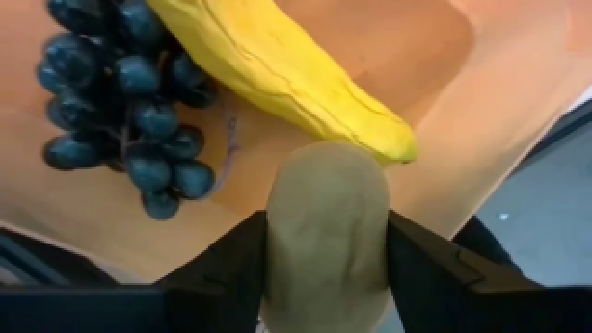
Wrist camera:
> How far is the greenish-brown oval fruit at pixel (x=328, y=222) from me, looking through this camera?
It's roughly 3.4 inches from the lens.
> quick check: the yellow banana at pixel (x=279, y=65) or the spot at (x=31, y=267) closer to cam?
Looks like the yellow banana at pixel (x=279, y=65).
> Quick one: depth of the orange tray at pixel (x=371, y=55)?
6.4 inches.
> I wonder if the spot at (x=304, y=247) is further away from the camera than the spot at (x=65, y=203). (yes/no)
No
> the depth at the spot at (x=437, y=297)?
It's about 2.7 inches away.
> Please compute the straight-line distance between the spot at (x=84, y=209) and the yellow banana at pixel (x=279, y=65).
It comes to 5.8 inches.
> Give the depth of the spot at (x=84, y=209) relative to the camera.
I'd say 7.0 inches.
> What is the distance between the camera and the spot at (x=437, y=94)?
Roughly 6.9 inches.
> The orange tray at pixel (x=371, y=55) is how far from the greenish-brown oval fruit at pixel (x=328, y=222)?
That's roughly 4.4 inches.
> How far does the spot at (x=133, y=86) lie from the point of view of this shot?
4.6 inches.
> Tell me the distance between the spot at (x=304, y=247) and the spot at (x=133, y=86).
Straight line: 3.6 inches.
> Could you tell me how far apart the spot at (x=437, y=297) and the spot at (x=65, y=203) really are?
My estimate is 8.0 inches.
